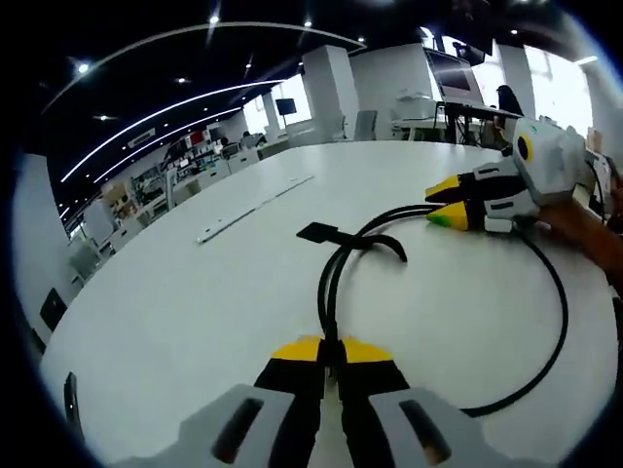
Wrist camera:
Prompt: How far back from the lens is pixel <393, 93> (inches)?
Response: approx. 135.7 in

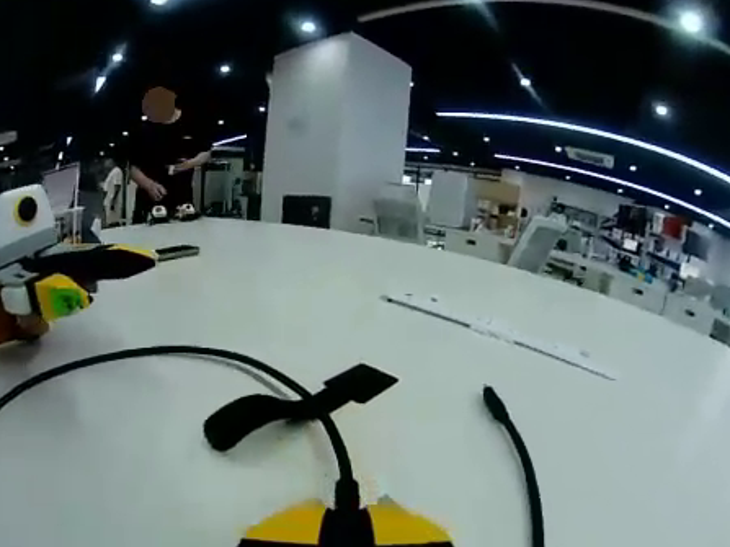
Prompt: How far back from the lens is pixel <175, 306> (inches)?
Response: approx. 13.7 in

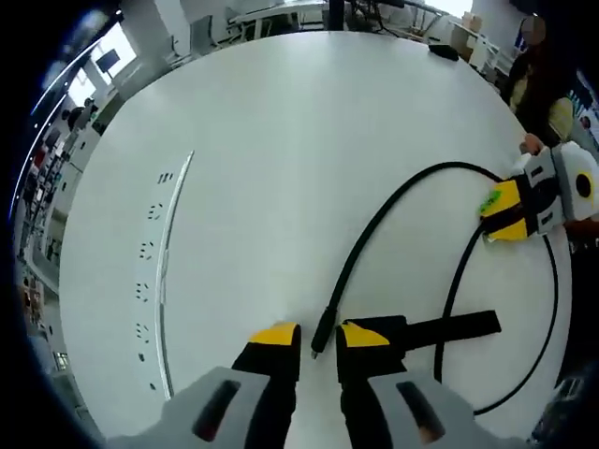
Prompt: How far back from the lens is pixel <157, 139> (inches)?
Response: approx. 8.1 in

